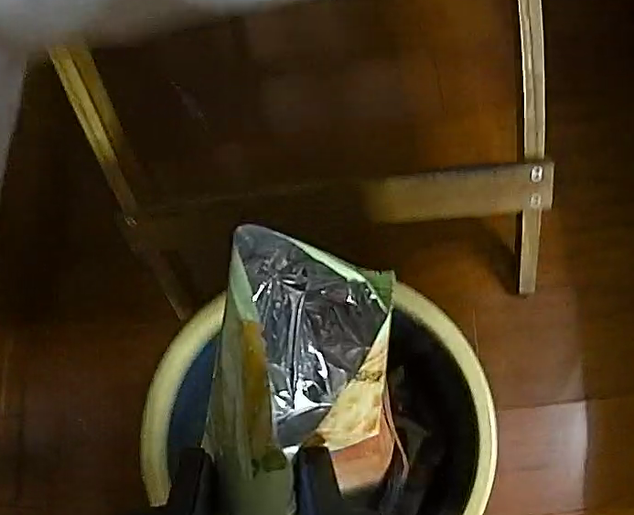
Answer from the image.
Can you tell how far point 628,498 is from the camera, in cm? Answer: 51.2 cm
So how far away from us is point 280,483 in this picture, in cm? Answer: 8.6 cm
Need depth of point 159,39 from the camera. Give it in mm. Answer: 861 mm
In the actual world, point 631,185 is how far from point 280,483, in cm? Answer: 68.1 cm
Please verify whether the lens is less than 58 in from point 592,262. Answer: yes
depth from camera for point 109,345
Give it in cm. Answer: 69.3 cm
